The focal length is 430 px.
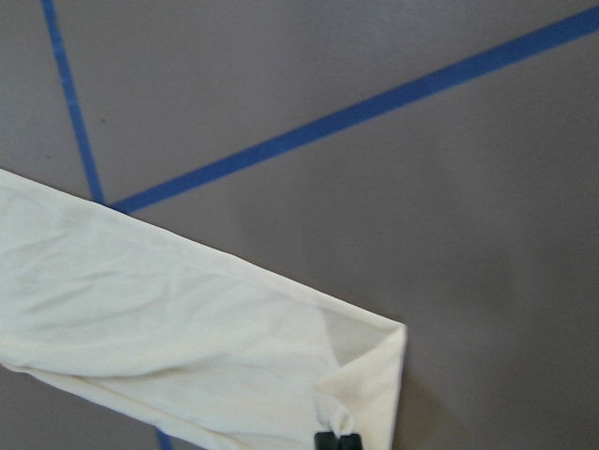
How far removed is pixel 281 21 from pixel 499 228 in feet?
0.51

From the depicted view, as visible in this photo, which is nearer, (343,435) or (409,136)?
(343,435)

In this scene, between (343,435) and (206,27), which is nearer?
(343,435)

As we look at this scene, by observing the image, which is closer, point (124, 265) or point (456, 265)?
point (456, 265)

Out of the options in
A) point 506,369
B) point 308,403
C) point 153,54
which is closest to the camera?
point 506,369

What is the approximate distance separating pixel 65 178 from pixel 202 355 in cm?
15.3

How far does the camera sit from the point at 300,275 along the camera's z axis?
23.6 centimetres

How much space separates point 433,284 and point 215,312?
124 millimetres

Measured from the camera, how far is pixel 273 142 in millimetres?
237

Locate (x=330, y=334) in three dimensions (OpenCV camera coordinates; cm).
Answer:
(1.6, 5.8, 22.9)

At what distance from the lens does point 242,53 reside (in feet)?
0.79

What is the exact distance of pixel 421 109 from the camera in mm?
209

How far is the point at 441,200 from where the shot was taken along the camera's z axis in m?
0.21

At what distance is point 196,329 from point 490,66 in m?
0.21

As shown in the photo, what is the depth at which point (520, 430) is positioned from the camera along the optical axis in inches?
7.93

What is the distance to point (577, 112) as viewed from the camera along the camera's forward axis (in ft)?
0.61

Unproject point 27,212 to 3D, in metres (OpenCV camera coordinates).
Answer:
(-0.194, -0.008, 0.307)

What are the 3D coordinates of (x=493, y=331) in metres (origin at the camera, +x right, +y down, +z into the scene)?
(0.091, 0.051, 0.203)

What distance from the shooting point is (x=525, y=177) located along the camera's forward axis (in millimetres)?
195

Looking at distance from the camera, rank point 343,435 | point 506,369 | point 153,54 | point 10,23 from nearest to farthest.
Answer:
point 343,435
point 506,369
point 153,54
point 10,23

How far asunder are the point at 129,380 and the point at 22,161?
0.17m

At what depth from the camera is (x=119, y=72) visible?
0.27 m

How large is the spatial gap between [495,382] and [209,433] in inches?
6.51
